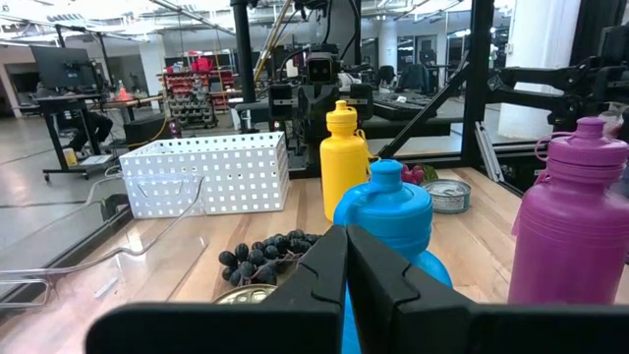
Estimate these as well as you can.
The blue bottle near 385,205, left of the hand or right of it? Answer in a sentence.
For alignment with the blue bottle near 385,205, the direction of travel is right.

